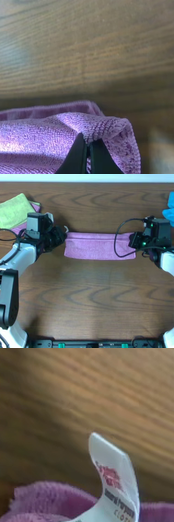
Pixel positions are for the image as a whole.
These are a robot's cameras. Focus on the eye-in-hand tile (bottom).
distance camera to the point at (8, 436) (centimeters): 15
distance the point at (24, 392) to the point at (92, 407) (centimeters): 4
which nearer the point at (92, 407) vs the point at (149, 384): point at (92, 407)
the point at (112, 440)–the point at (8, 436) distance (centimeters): 7
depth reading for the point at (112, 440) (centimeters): 20
